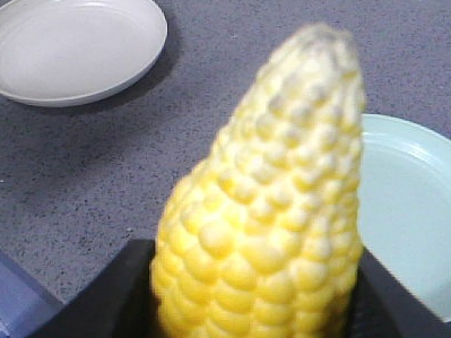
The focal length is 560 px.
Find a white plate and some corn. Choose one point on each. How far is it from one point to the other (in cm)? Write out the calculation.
White plate: pixel (64, 45), depth ≈ 60.4 cm
Corn: pixel (256, 261), depth ≈ 9.1 cm
Gap in the image plane ≈ 23.4 cm
Depth gap = 60.4 - 9.1 = 51.3 cm
Distance = sqrt(gap in the image plane^2 + depth gap^2) = sqrt(23.4^2 + 51.3^2) = 56.4 cm
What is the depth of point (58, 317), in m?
0.08
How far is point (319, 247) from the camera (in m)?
0.09
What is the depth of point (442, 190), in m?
0.46
